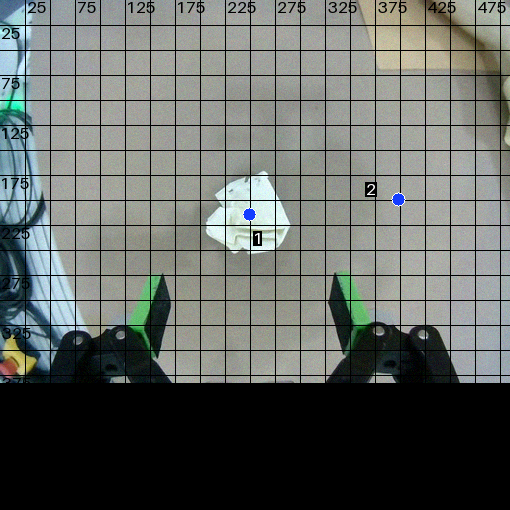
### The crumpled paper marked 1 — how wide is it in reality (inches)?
2.4

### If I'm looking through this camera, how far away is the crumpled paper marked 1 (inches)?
8.6

